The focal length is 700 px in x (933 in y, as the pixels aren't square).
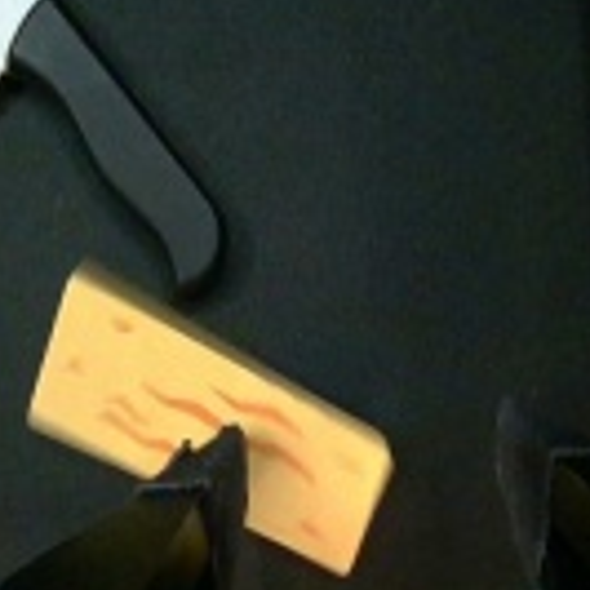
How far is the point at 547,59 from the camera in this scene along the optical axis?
0.18 meters

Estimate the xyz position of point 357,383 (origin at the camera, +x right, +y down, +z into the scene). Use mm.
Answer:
(16, 17, 171)

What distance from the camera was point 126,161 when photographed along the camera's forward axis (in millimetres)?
159

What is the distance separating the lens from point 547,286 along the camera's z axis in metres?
0.18

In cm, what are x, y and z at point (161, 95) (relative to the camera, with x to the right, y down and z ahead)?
(-3.1, -3.4, 16.7)

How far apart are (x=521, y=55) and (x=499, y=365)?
60 mm

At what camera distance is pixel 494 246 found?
176 millimetres

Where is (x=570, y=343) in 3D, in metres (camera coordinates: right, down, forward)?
(0.072, 0.010, 0.178)

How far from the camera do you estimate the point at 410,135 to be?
0.17 meters

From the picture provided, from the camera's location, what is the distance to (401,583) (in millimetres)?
171

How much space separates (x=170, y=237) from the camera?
159 mm

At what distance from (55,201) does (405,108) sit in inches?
3.34

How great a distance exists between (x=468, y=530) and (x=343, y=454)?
3.8 centimetres

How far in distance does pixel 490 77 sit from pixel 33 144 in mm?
111

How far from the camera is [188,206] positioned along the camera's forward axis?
160 mm

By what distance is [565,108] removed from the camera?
17.9 centimetres

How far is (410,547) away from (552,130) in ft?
0.29

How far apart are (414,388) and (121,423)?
0.07 meters
